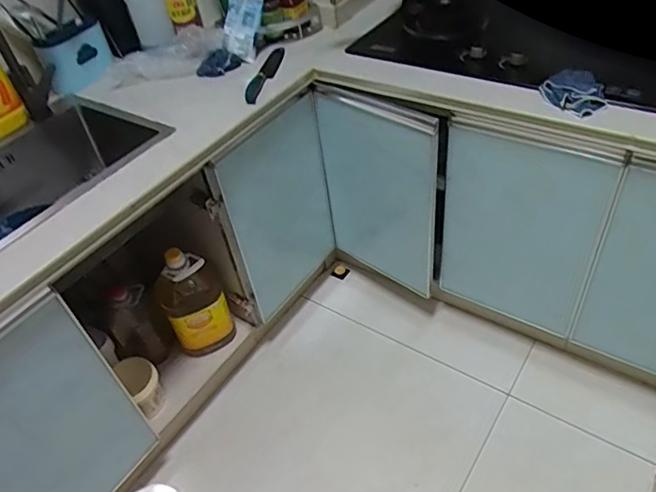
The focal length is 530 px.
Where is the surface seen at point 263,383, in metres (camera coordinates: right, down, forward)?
(-0.199, 0.426, 1.640)

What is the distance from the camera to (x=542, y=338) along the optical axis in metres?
1.581

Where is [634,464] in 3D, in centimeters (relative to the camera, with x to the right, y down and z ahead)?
(75.8, 54.1, 131.0)

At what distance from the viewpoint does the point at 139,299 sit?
140.3 cm

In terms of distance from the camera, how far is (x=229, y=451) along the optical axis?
4.968ft

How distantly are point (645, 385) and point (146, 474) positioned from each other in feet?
4.565

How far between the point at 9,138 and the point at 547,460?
1497mm

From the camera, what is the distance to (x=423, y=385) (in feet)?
4.932

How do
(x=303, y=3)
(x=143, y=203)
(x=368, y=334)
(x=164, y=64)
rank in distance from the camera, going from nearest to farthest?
(x=143, y=203)
(x=164, y=64)
(x=303, y=3)
(x=368, y=334)

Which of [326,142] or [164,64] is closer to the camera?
[164,64]

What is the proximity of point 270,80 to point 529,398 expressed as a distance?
1119 mm

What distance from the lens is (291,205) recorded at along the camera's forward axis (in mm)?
1526

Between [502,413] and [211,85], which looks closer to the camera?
[211,85]

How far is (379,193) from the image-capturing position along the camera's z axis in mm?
1685

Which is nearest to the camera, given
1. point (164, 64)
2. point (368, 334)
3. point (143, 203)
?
point (143, 203)

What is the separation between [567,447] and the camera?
1.368 m

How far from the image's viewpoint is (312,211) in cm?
162.1

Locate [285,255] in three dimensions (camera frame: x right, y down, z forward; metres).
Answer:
(-0.130, 0.030, 1.618)

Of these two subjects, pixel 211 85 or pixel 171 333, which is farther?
pixel 171 333

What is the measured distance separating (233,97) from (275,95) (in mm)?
186

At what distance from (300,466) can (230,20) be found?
119.8 cm

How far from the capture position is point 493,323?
1.633 metres

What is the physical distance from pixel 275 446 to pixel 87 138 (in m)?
0.980
